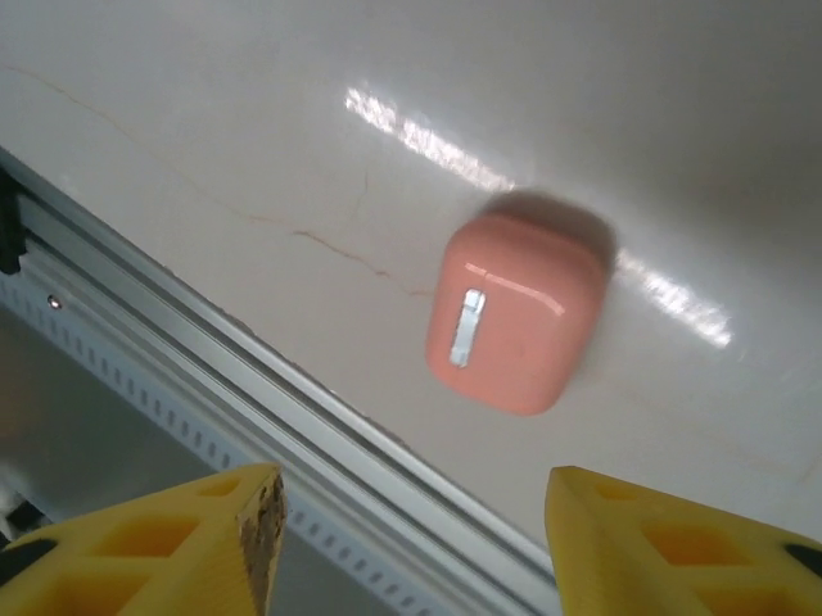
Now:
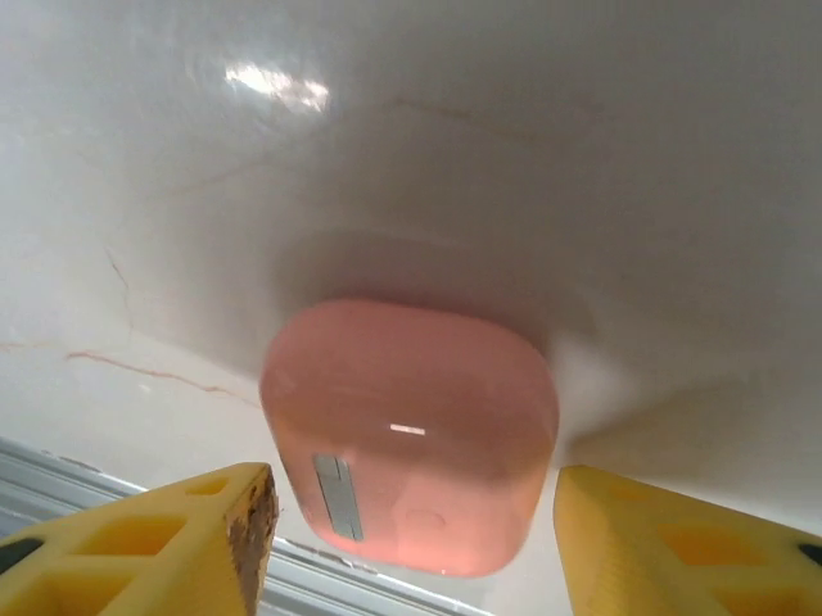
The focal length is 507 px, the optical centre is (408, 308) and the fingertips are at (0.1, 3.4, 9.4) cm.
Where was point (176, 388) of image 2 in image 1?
[357, 269]
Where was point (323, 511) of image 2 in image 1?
[448, 340]
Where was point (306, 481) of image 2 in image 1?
[446, 317]
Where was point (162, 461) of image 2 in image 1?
[309, 332]
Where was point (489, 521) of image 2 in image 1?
[550, 357]
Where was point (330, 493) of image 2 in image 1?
[464, 321]
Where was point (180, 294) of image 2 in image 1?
[396, 202]
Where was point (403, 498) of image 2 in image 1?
[506, 329]
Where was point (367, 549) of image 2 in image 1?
[462, 379]
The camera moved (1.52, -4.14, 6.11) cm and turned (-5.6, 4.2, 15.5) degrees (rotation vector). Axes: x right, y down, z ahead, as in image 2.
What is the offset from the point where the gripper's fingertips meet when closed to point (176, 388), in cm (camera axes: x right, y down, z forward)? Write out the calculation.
In image 1: (357, 269)
Lens distortion: small
Without the rotation = (357, 269) rotated by (5.6, -4.2, -15.5) degrees = (303, 239)
Disparity in y = 239 - 388 = -149 px
Pixels from centre = 239 - 308 = -69 px
Depth = (focal length × move down - pixels from centre × move ahead) / disparity = (507 × (-4.14) - (-69) × 6.11) / (-149) = (-2098.98 - (-421.59)) / (-149) = -1677.39 / (-149) = 11.3 cm
Right of the camera = (x - centre x) × depth / focal length = (176 - 408) × 11.3 / 507 = -5.2 cm
Down from the camera = (y - centre y) × depth / focal length = (388 - 308) × 11.3 / 507 = 1.8 cm
Offset = (right, down, depth) - fingertips = (-5.2, 1.8, 11.3) - (0.1, 3.4, 9.4) = (-5.3, -1.6, 1.9) cm
If I closed now, would that point be between the fingertips? no
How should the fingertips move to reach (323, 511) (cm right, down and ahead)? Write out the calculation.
In image 1: (448, 340)
Lens distortion: small
Without the rotation = (448, 340) rotated by (5.6, -4.2, -15.5) degrees = (412, 284)
Disparity in y = 284 - 511 = -227 px
Pixels from centre = 284 - 308 = -24 px
Depth = (focal length × move down - pixels from centre × move ahead) / disparity = (507 × (-4.14) - (-24) × 6.11) / (-227) = (-2098.98 - (-146.64)) / (-227) = -1952.34 / (-227) = 8.6 cm
Right of the camera = (x - centre x) × depth / focal length = (323 - 408) × 8.6 / 507 = -1.4 cm
Down from the camera = (y - centre y) × depth / focal length = (511 - 308) × 8.6 / 507 = 3.4 cm
Offset = (right, down, depth) - fingertips = (-1.4, 3.4, 8.6) - (0.1, 3.4, 9.4) = (-1.5, 0.0, -0.8) cm
If I closed now, would that point be between the fingertips? yes
